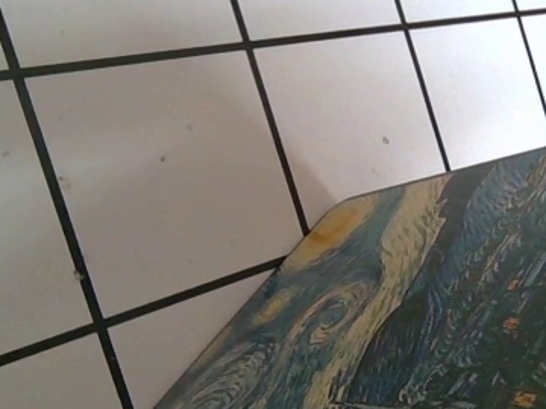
Measured point to point, the surface at x=434, y=344 and the painted box at x=464, y=327 are 8 millimeters apart.
In the depth comparison of the surface at x=536, y=159 and the painted box at x=464, y=327, the closer one is the painted box at x=464, y=327.
Of the surface at x=317, y=126 and the surface at x=235, y=356, the one in front from the camera's view is the surface at x=235, y=356.
The depth of the surface at x=402, y=355 is 141 millimeters.
Between the surface at x=536, y=368 and the surface at x=434, y=344, the one that comes first in depth is the surface at x=536, y=368.
From where the picture was taken, the surface at x=78, y=134 is about 245 millimeters away.
A string stretched from the surface at x=536, y=368 to the surface at x=317, y=126 would measure 201 millimeters.
